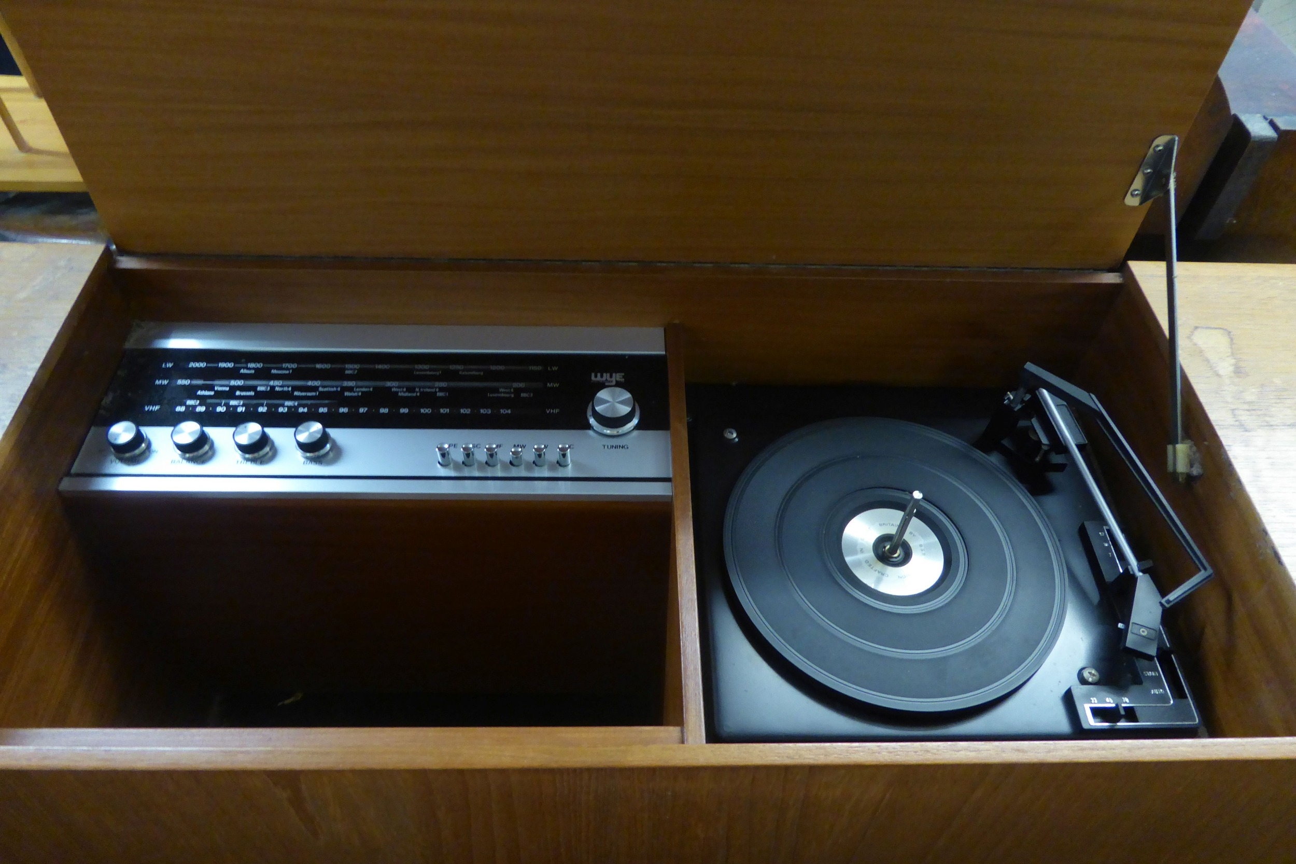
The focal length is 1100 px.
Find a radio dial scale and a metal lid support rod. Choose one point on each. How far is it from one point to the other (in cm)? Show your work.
Radio dial scale: pixel (384, 412), depth ≈ 86.4 cm
Metal lid support rod: pixel (1141, 195), depth ≈ 83.8 cm
Offset in the image plane ≈ 60.6 cm
Depth offset = 86.4 − 83.8 = 2.6 cm
Distance = √(offset in the image plane² + depth offset²) = √(60.6² + 2.6²) = 60.7 cm
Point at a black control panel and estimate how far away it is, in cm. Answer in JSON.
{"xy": [380, 387], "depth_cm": 87.9}
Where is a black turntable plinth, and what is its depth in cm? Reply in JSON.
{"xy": [906, 576], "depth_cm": 81.2}
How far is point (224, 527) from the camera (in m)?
0.854
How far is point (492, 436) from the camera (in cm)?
85.5
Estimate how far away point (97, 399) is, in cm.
85.7
